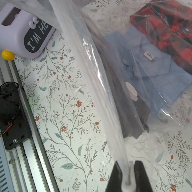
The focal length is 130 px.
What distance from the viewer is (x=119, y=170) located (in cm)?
7.9

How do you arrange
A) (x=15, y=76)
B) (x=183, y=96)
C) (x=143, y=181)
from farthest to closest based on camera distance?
(x=15, y=76)
(x=183, y=96)
(x=143, y=181)

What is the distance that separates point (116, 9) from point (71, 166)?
0.541 m

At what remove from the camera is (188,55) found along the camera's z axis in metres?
0.351

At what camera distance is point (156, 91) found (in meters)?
0.352

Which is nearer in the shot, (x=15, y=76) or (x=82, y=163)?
(x=82, y=163)

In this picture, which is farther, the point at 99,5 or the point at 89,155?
the point at 99,5

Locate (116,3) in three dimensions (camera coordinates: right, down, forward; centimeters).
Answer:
(8.7, -35.6, 52.1)

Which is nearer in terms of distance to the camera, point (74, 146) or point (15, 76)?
point (74, 146)

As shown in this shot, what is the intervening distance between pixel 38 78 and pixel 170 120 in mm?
444

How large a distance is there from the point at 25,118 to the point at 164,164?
419 mm

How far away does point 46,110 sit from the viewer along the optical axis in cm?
44.4

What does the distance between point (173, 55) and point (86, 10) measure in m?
0.398

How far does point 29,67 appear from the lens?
52.5 centimetres

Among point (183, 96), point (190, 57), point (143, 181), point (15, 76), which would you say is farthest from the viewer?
point (15, 76)

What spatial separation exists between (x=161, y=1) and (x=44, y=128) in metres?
0.592

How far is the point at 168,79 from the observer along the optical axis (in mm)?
351

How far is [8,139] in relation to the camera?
0.435 metres

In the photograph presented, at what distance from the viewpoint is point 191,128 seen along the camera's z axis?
11.39 inches

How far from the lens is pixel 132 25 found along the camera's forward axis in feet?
1.509

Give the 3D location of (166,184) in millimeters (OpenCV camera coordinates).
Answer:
(169, 201, 273)

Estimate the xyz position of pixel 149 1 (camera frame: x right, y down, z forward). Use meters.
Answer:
(0.214, -0.360, 0.479)

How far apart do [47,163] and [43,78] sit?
9.90 inches
